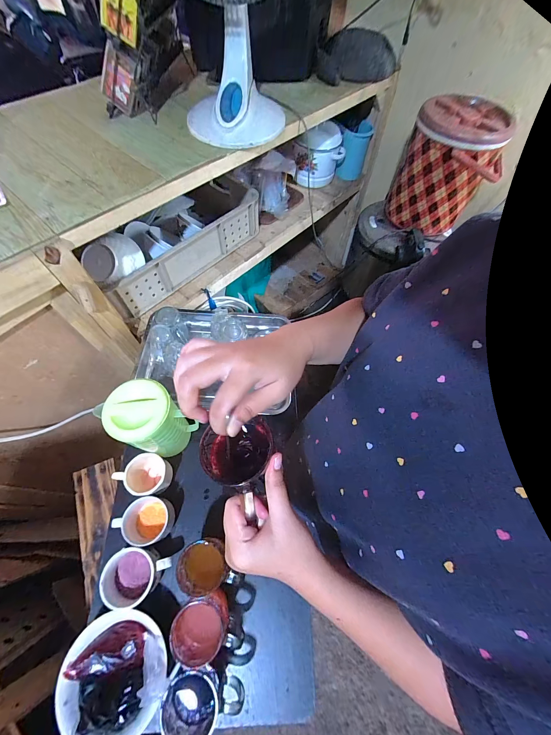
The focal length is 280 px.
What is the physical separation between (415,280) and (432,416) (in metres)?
0.133

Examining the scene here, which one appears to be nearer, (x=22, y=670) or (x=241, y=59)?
(x=22, y=670)

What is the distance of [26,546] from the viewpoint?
70.2 cm

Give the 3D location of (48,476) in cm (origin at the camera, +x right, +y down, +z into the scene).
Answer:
(-72.0, 34.7, 88.3)

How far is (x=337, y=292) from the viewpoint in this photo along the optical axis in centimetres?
150.3

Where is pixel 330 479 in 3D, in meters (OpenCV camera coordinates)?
(0.062, 0.129, 0.318)

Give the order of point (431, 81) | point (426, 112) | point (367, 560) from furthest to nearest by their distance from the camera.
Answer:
1. point (431, 81)
2. point (426, 112)
3. point (367, 560)

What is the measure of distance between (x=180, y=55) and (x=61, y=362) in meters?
0.833

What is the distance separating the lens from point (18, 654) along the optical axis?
0.575 m

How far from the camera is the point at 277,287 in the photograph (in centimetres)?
149.8

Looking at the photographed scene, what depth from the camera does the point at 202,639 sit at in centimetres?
43.8

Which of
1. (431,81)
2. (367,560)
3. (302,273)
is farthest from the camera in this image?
(302,273)

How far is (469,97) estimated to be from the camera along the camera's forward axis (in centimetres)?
89.2

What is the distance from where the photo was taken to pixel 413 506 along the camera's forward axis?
221 mm

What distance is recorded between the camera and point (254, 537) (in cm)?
24.9

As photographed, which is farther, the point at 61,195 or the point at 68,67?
the point at 68,67

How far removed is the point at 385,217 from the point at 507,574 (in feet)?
3.886

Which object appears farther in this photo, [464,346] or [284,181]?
[284,181]

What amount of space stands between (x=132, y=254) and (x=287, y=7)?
674 mm

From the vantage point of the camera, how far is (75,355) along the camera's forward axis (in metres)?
0.723

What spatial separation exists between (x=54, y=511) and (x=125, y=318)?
70.7cm

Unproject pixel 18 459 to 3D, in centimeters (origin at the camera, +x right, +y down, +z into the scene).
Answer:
(-71.1, 25.3, 76.8)

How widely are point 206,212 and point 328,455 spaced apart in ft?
3.371
